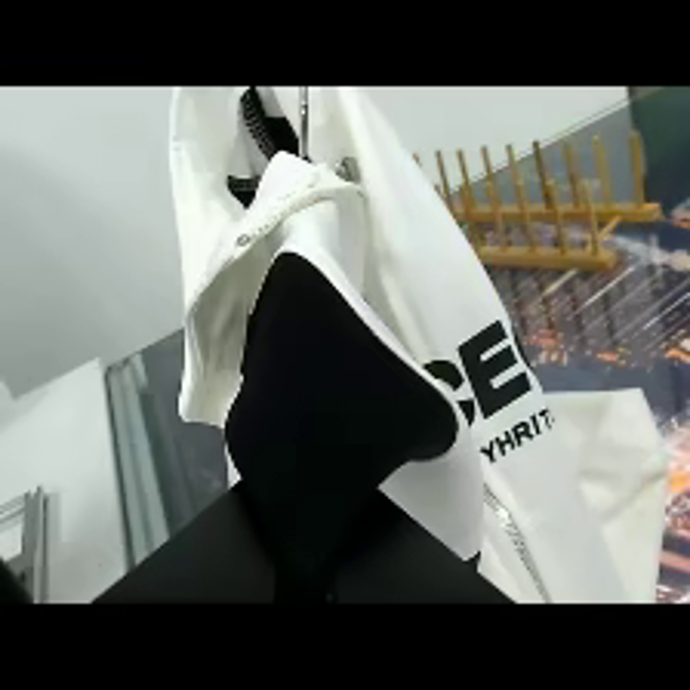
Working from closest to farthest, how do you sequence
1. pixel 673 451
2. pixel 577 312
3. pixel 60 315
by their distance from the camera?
pixel 673 451
pixel 577 312
pixel 60 315

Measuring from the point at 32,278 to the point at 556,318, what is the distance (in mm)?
698

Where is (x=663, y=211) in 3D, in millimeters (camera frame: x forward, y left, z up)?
(852, -437, 207)

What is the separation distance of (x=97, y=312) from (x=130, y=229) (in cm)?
13.4

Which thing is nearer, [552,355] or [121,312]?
[552,355]

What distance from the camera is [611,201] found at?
2.944 feet

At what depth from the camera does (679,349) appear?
0.63m

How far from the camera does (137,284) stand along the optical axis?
3.426 feet

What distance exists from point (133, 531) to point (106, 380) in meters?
0.40

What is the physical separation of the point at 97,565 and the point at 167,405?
10.84 inches

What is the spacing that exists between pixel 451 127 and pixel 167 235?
495 millimetres

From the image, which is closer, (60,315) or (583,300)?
(583,300)

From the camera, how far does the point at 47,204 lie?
0.96m

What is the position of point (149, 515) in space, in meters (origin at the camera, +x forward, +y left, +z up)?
(0.719, 0.153, -0.135)

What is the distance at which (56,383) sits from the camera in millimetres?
1117

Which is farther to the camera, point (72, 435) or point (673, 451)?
point (72, 435)

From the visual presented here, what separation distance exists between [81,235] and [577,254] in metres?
0.65

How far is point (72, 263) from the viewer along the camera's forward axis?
3.293ft

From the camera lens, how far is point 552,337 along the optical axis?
0.72m

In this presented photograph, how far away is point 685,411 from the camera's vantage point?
56.0 cm

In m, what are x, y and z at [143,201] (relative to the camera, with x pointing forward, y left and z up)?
(0.997, 0.221, 0.256)

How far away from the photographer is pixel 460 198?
3.509ft

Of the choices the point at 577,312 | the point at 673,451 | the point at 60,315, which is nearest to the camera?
the point at 673,451
